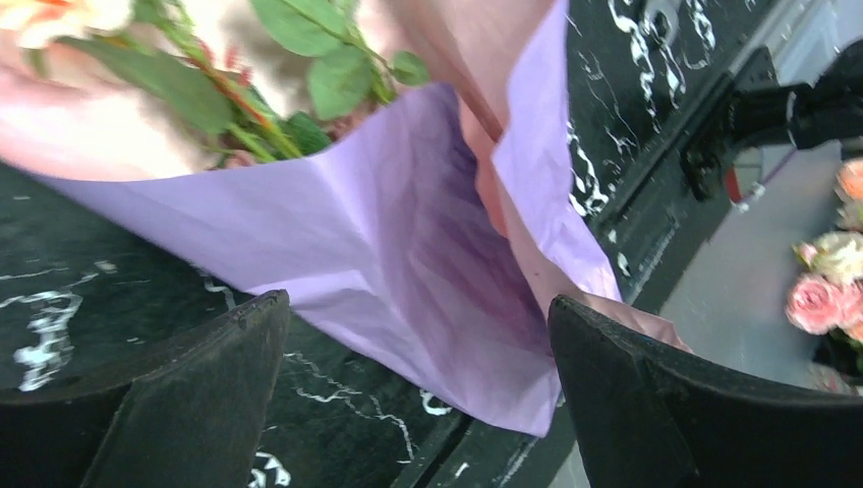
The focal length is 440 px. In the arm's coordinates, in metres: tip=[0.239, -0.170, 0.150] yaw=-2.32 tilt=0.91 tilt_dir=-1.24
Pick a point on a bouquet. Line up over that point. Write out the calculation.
Bouquet: at (387, 255)
Where the gripper would land: (367, 281)
Gap right in the picture: about 0.011 m
Gap up in the picture: about 0.010 m
Picture right, in the arm's axes = (cos(yaw), sin(yaw)) = (cos(-2.32), sin(-2.32)) = (-0.681, -0.732)
Picture up, in the arm's axes = (-sin(yaw), cos(yaw)) = (0.732, -0.681)
Move = gap right * picture right + gap up * picture up = 0.011 * (-0.681, -0.732) + 0.010 * (0.732, -0.681) = (0.000, -0.015) m
Goal = tip + move = (0.239, -0.170) + (0.000, -0.015) = (0.239, -0.185) m
Length of the move = sqrt(0.000^2 + (-0.015)^2) = 0.015 m
Lined up already (within 0.02 m)? 0.015 < 0.02, so yes
